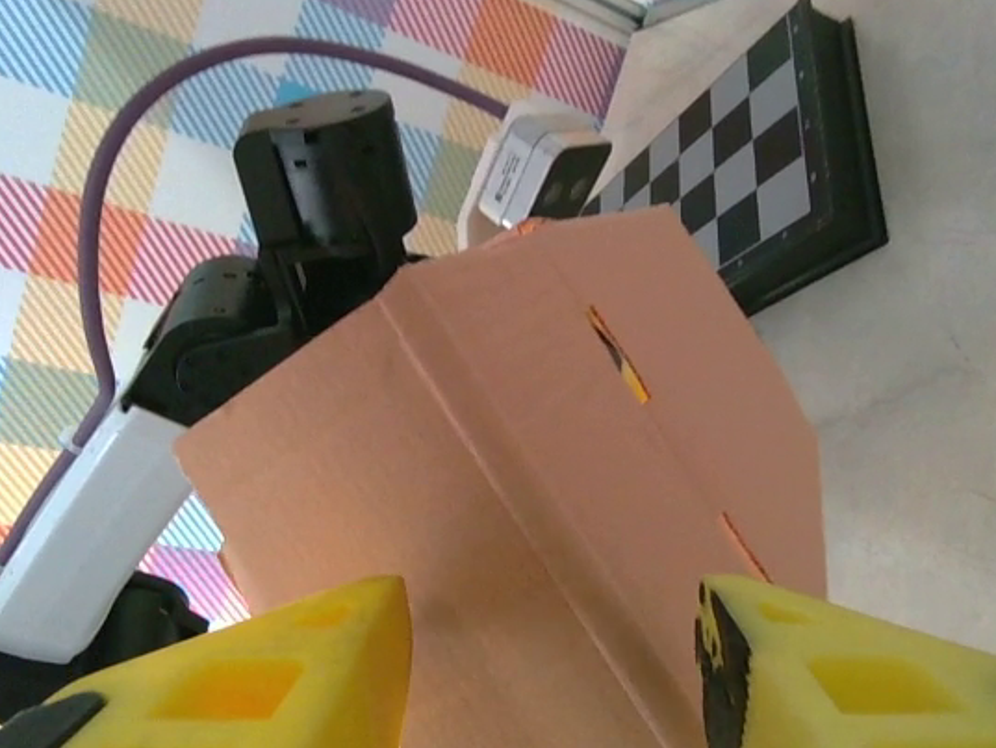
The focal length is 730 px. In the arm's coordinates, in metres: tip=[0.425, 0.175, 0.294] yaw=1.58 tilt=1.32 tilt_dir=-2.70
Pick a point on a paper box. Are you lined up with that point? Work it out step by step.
Paper box: pixel (553, 433)
Where the gripper would land if lowered vertically: (611, 622)
Offset right in the image ≈ -0.004 m
Offset up in the image ≈ 0.029 m
Image right, in the arm's axes = (cos(yaw), sin(yaw)) = (cos(1.58), sin(1.58)) = (-0.009, 1.000)
Image up, in the arm's axes = (-sin(yaw), cos(yaw)) = (-1.000, -0.009)
Move = offset right × image right + offset up × image up = -0.004 × (-0.009, 1.000) + 0.029 × (-1.000, -0.009) = (-0.029, -0.004) m
Goal = tip + move = (0.425, 0.175) + (-0.029, -0.004) = (0.396, 0.171) m
Length of the move = √((-0.029)² + (-0.004)²) = 0.029 m
Lined up (within 0.02 m)? 0.029 ≥ 0.02, so no
